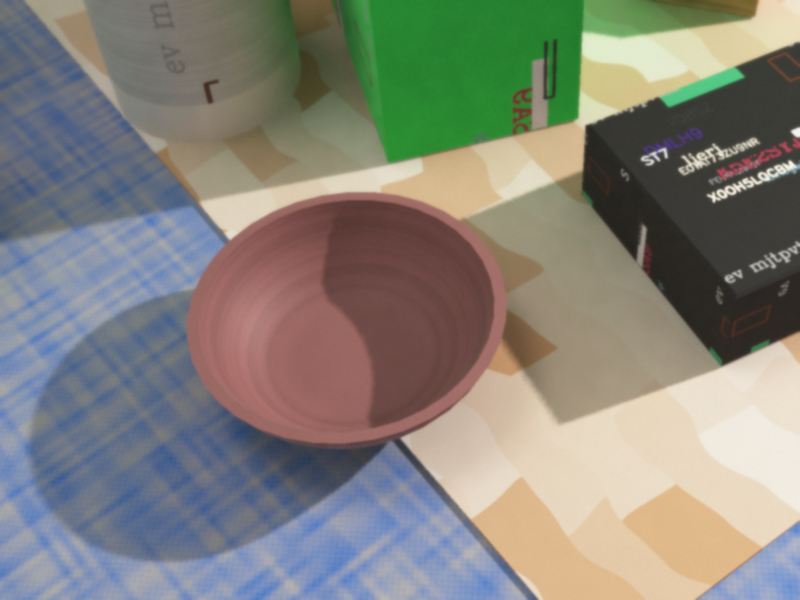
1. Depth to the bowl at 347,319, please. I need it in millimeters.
About 325 millimetres.
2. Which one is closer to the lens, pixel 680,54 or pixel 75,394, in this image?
Pixel 75,394 is nearer the lens.
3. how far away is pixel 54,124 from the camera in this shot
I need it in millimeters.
Estimated at 392 millimetres.
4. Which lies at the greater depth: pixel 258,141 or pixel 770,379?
The more distant is pixel 258,141.
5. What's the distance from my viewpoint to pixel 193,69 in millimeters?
Its depth is about 357 millimetres.
